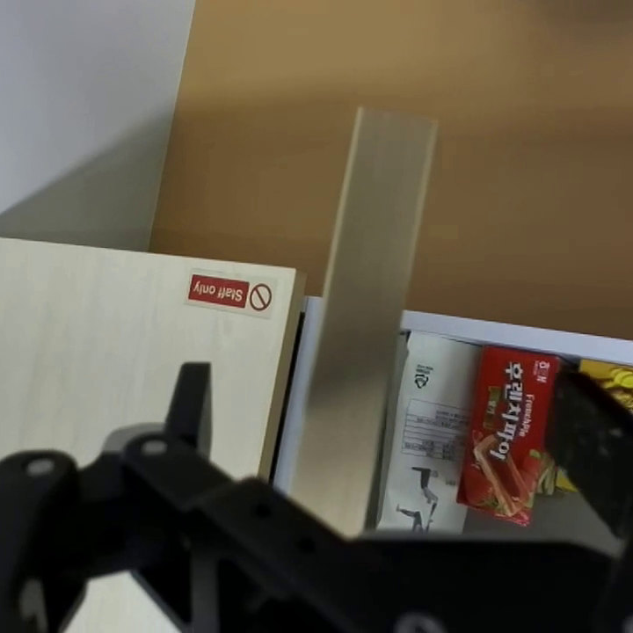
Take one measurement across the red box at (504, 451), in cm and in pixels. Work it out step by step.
True size: about 12.8 cm
Opposite edges: (494, 515), (522, 351)
Size in pixels = sqrt((522 - 494)^2 + (515 - 351)^2) = 166 px
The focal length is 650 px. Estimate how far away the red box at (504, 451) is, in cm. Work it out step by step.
Distance = focal length * true size / size in pixels = 650 * 12.8 / 166 = 50.1 cm
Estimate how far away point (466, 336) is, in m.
0.510
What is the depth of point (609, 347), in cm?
44.9
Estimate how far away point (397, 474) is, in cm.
55.1
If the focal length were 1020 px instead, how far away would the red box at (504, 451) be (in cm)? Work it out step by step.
Distance = focal length * true size / size in pixels = 1020 * 12.8 / 166 = 78.7 cm
